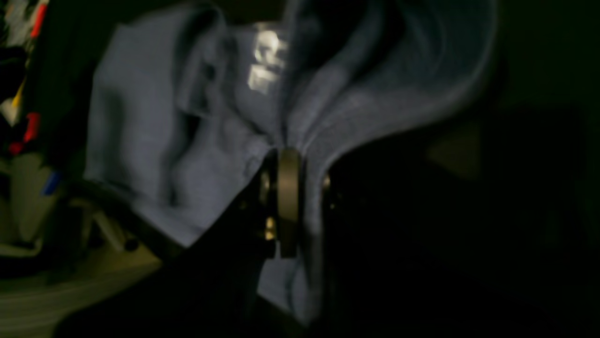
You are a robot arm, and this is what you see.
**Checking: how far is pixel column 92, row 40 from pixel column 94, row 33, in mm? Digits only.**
10

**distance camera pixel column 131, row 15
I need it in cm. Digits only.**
30.6

